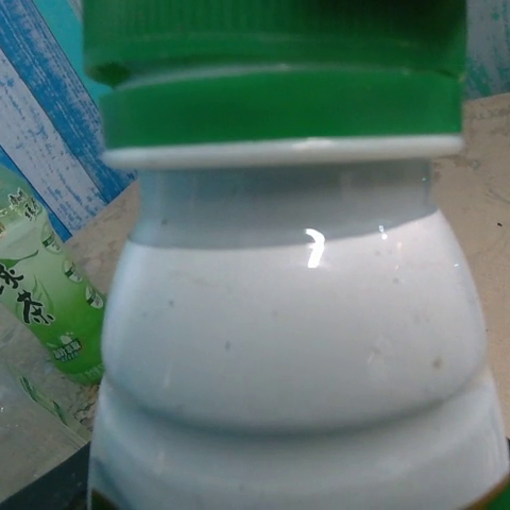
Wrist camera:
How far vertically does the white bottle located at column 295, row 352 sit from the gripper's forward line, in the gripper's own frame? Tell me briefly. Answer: Around 3.5 centimetres up, I think.
